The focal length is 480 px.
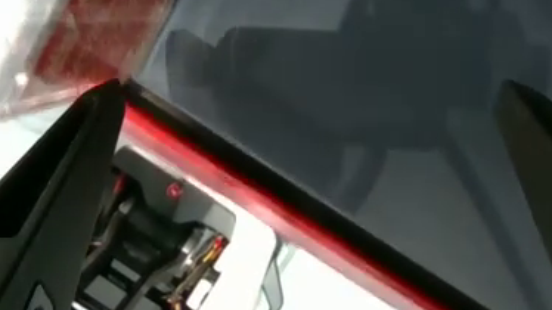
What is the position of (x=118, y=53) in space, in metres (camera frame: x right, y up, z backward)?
(-0.046, 0.029, -0.137)

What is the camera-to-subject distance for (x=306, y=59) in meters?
0.160

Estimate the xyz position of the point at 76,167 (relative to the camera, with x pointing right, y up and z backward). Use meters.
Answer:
(-0.039, -0.002, -0.094)

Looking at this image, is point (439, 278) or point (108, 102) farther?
point (439, 278)

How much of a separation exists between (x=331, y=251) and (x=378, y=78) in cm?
6.3

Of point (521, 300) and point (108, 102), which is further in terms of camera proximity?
point (521, 300)

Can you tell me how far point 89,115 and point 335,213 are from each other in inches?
3.80

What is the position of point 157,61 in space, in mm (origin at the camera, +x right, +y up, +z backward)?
(-41, 33, -164)

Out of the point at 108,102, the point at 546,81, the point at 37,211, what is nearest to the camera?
the point at 37,211

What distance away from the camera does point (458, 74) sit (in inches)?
6.16

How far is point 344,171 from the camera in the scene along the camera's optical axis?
0.168 m

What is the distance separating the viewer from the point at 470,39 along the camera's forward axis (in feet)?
0.503

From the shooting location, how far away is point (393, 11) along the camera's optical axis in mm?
153

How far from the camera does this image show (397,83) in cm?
15.9

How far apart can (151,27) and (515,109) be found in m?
0.107

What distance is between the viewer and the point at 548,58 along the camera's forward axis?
15.3cm

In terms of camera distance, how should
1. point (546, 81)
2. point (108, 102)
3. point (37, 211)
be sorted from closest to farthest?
point (37, 211)
point (108, 102)
point (546, 81)

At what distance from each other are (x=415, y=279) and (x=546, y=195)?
85 mm

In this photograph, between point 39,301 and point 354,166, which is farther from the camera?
point 354,166

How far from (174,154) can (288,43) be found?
0.186ft

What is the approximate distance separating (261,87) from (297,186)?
0.037 metres

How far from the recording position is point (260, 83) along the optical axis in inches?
6.42

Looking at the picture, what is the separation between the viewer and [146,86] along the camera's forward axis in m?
0.167
